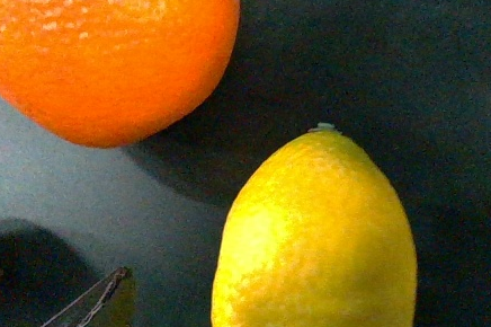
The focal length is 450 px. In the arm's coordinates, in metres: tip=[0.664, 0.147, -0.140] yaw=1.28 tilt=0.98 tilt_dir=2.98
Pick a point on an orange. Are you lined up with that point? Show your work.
Orange: at (95, 16)
Going straight down, the gripper lands at: (312, 285)
Gap right in the image ≈ -0.045 m
Gap up in the image ≈ 0.055 m
Image right, in the arm's axes = (cos(yaw), sin(yaw)) = (cos(1.28), sin(1.28)) = (0.287, 0.958)
Image up, in the arm's axes = (-sin(yaw), cos(yaw)) = (-0.958, 0.287)
Move = gap right × image right + gap up × image up = -0.045 × (0.287, 0.958) + 0.055 × (-0.958, 0.287) = (-0.066, -0.027) m
New position = tip + move = (0.664, 0.147) + (-0.066, -0.027) = (0.598, 0.120) m
Distance to move = √((-0.066)² + (-0.027)²) = 0.071 m
Lined up (within 0.02 m)? 0.071 ≥ 0.02, so no
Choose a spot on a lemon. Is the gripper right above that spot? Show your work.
Lemon: at (315, 277)
Going straight down, the gripper lands at: (312, 285)
Gap right in the image ≈ 0.001 m
Gap up in the image ≈ 0.001 m
Image right, in the arm's axes = (cos(yaw), sin(yaw)) = (cos(1.28), sin(1.28)) = (0.287, 0.958)
Image up, in the arm's axes = (-sin(yaw), cos(yaw)) = (-0.958, 0.287)
Move = gap right × image right + gap up × image up = 0.001 × (0.287, 0.958) + 0.001 × (-0.958, 0.287) = (-0.001, 0.001) m
New position = tip + move = (0.664, 0.147) + (-0.001, 0.001) = (0.663, 0.148) m
Distance to move = √((-0.001)² + 0.001²) = 0.001 m
Lined up (within 0.02 m)? 0.001 < 0.02, so yes
